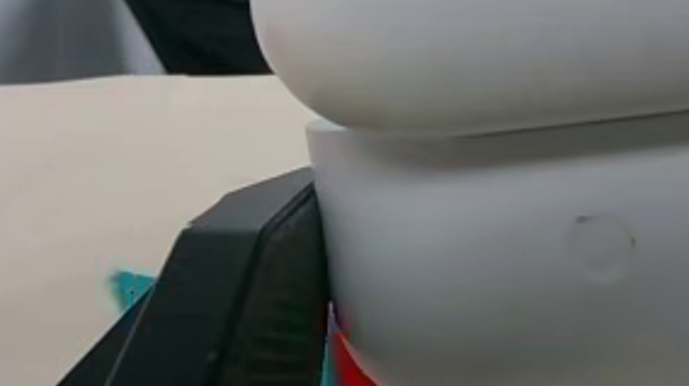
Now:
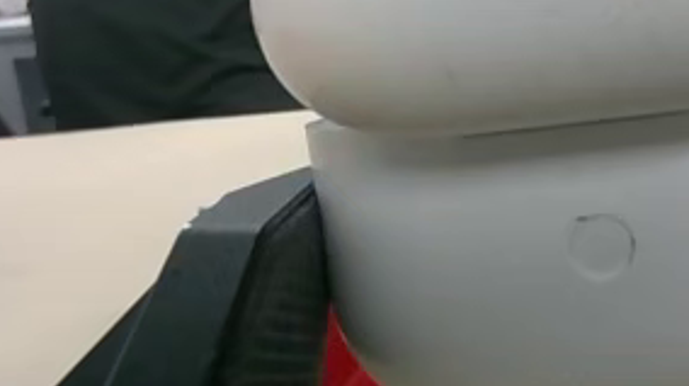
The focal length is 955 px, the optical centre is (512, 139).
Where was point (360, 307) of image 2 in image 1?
on the gripper
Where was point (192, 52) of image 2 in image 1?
hidden
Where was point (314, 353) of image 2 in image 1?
on the gripper
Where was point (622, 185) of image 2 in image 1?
moved
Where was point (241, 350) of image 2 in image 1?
on the gripper
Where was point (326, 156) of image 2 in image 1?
on the gripper
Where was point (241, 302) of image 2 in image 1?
on the gripper
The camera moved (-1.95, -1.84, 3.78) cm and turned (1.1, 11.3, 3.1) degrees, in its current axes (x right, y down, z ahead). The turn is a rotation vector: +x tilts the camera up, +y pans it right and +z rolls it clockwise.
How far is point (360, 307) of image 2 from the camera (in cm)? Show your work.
In image 1: it moves with the camera, so can't triangulate
Estimated depth ≈ 8.9 cm
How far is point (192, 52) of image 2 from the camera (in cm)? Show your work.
In image 1: hidden, so can't triangulate
Estimated depth ≈ 98.6 cm
